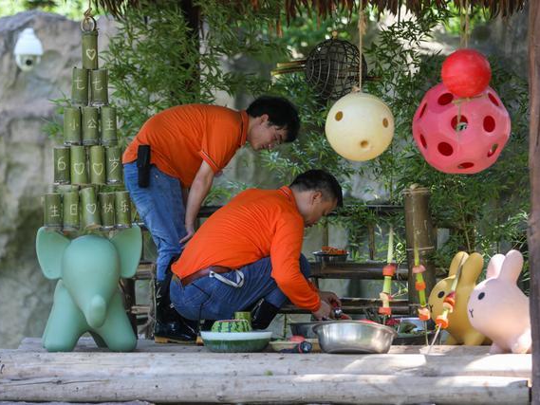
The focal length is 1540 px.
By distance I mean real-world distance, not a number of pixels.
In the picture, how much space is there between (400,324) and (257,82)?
3040 mm

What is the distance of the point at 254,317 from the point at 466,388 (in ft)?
5.57

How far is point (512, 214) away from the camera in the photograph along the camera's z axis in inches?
396

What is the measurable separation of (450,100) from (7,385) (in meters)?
2.18

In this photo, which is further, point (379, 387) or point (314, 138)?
point (314, 138)

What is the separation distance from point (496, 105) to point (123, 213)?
1.85m

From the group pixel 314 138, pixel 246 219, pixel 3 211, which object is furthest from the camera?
pixel 3 211

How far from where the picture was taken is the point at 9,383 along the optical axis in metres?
6.25

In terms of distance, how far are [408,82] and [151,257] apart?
3774 mm

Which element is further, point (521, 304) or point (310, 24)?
point (310, 24)

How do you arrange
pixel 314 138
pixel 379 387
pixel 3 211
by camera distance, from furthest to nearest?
pixel 3 211
pixel 314 138
pixel 379 387

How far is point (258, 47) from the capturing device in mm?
10051

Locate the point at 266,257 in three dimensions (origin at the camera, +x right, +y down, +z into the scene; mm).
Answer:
(-18, 261, 7299)

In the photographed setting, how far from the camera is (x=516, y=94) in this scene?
32.2 feet

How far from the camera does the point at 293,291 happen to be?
696 centimetres

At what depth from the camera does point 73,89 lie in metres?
7.30

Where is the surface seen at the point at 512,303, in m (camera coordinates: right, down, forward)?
(1.00, 0.42, 6.33)

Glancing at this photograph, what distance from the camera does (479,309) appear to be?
645 cm

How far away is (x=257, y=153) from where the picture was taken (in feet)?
46.3

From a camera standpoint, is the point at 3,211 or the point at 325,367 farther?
the point at 3,211

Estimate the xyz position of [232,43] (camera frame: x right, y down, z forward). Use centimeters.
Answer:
(-24, -102, 980)

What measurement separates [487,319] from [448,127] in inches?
31.9

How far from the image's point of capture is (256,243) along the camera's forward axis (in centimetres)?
730
